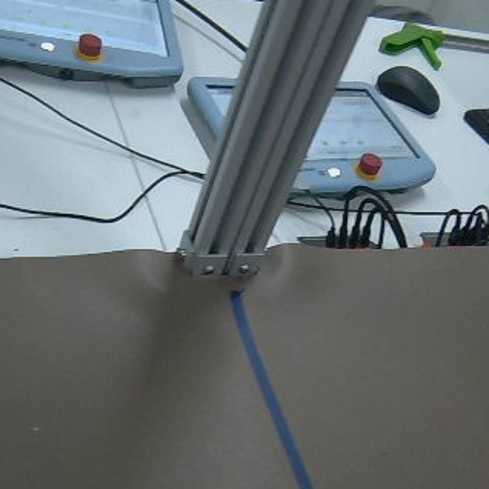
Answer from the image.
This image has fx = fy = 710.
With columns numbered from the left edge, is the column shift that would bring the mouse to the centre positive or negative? negative
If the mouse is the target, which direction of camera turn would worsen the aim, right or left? left
